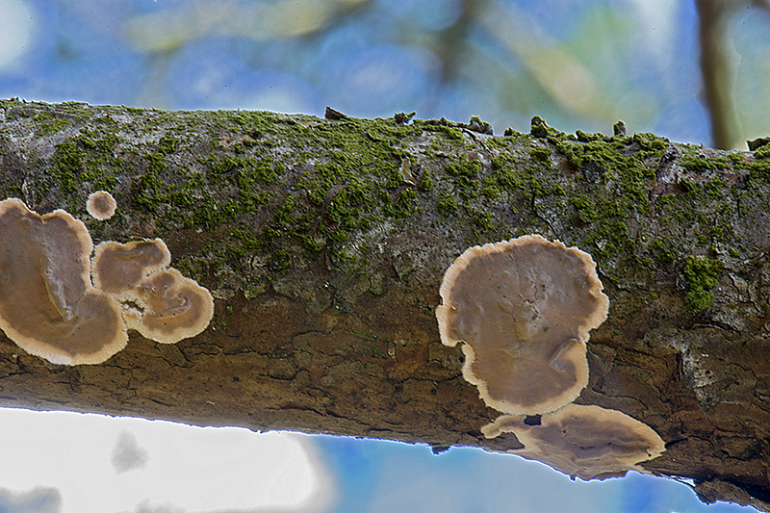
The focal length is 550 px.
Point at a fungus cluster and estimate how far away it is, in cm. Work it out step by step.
Pixel: (538, 352)
Opposite edges: (482, 246), (603, 477)
Span in pixels = √((603 - 482)² + (477 - 246)²) = 261 px
Real span ≈ 5.4 cm
Distance = focal length · real span / span in pixels = 550 · 5.4 / 261 = 11.4 cm
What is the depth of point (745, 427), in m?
0.123
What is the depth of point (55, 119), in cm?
12.4
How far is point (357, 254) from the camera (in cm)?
11.5
